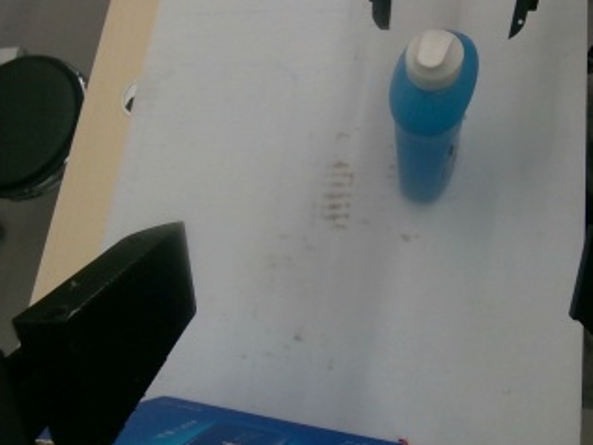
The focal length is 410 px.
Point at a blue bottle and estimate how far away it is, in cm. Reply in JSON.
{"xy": [433, 86], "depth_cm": 23.3}
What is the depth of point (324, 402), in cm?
38.2
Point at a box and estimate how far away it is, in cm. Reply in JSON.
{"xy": [171, 423], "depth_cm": 32.9}
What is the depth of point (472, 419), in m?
0.357
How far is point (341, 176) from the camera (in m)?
0.427
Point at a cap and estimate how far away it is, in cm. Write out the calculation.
Location: (434, 51)
Edges: (434, 30), (434, 88)
Apparent size = 88 - 30 = 58 px
Real size ≈ 3.1 cm
Depth = focal length * real size / apparent size = 410 * 3.1 / 58 = 21.9 cm
